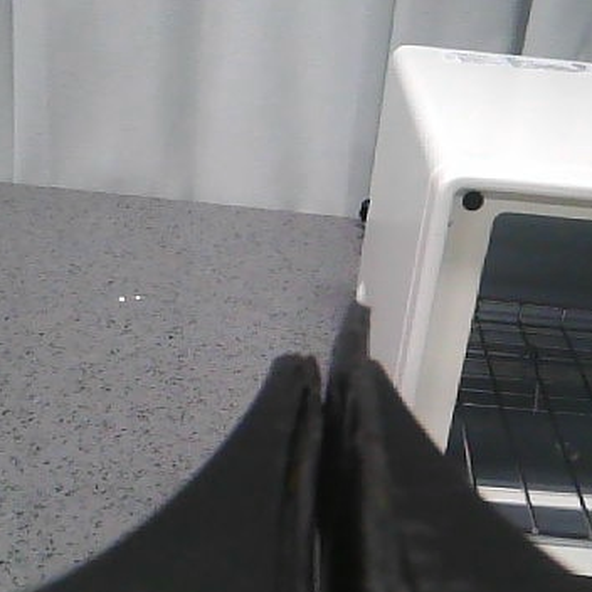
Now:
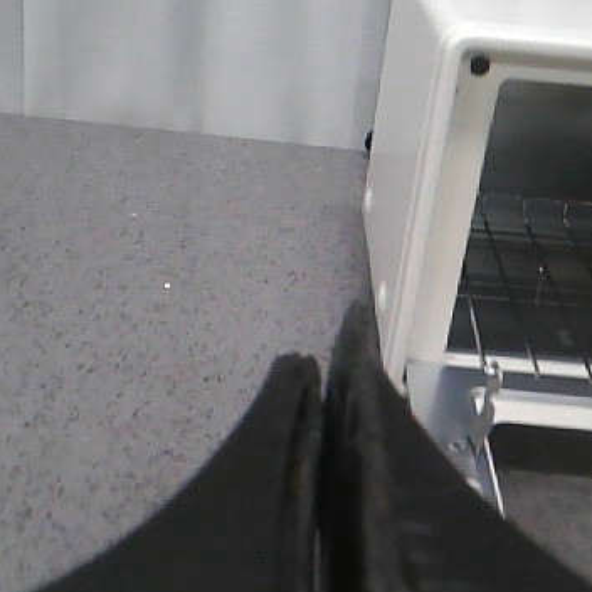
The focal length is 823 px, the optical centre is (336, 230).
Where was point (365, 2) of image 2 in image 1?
[360, 74]
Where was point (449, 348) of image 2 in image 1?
hidden
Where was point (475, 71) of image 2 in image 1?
[467, 206]
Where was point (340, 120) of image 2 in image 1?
[334, 187]
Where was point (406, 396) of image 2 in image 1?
hidden
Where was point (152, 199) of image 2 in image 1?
[140, 280]
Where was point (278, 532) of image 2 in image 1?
on the gripper
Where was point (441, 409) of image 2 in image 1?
hidden
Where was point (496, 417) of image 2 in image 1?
hidden
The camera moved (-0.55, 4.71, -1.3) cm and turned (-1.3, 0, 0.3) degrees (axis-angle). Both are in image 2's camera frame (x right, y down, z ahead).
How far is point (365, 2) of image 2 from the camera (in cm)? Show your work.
Same point in image 1: (360, 74)
Lens distortion: small
Without the rotation = (360, 74) rotated by (1.3, 0, -0.3) degrees = (359, 54)
Parallax in y = 54 - 2 = 52 px
Pixels from centre = 54 - 230 = -176 px
Depth = (focal length · move down - pixels from centre · move ahead) / parallax = (823 · 4.71 - (-176) · (-1.3)) / 52 = (3876.33 - 228.8) / 52 = 3647.53 / 52 = 70.1 cm
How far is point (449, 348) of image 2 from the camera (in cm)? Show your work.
Same point in image 1: hidden, so can't triangulate
Depth by eye ≈ 40.4 cm
